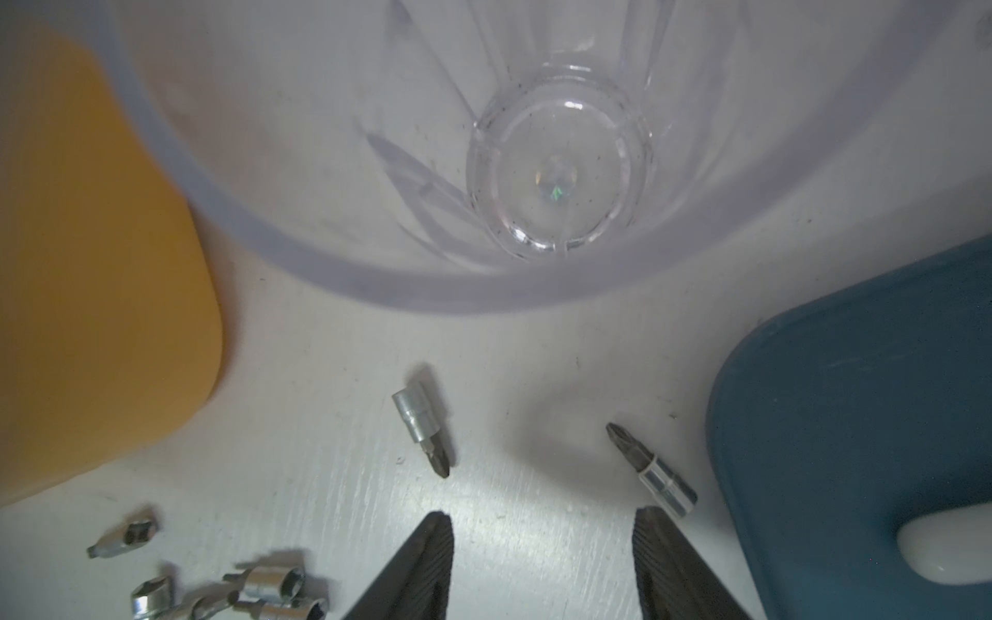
Taken left-right from the claw, the dark-blue board at pixel (852, 397) is located ten centimetres to the right.
In the gripper frame, the vertical correction needed to align with the dark-blue board at pixel (852, 397) is two centimetres up.
